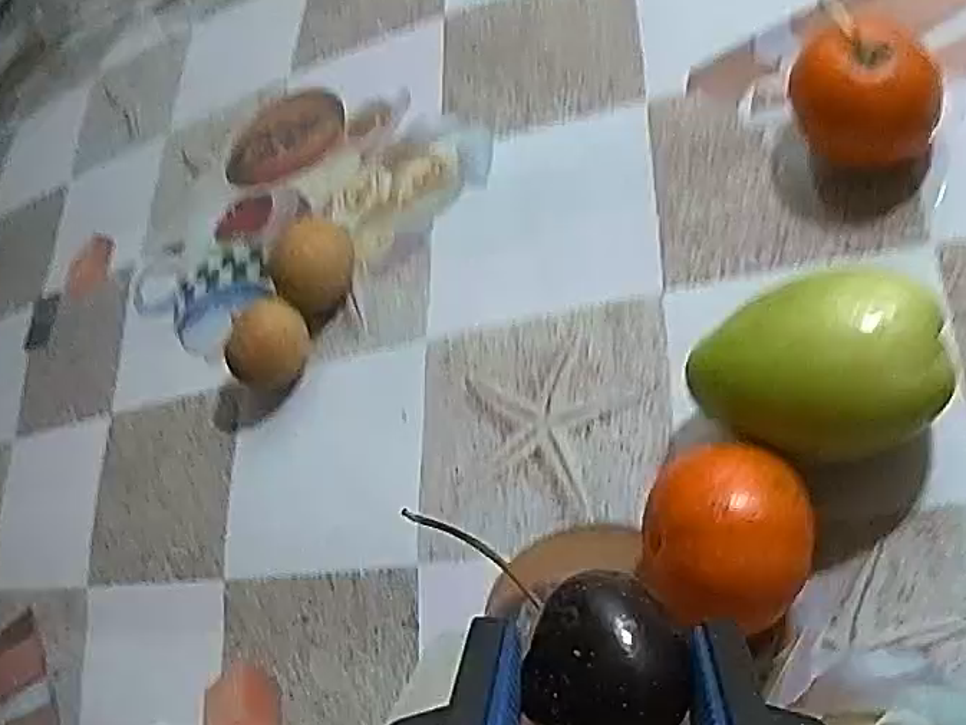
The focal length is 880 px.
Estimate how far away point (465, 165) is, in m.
0.254
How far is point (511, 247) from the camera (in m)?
0.238
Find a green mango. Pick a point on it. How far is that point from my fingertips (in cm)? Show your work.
Where the fingertips would meet: pixel (601, 662), depth ≈ 12.9 cm
Green mango: pixel (833, 368), depth ≈ 16.0 cm
Forward = object depth - fingertip depth = 16.0 - 12.9 = 3.1 cm
Right of the fingertips ≈ 4.3 cm
Down from the fingertips ≈ -4.6 cm
Total distance = √(forward² + right² + down²) = √(3.1² + 4.3² + (-4.6)²) = 7.0 cm
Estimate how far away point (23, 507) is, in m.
0.286
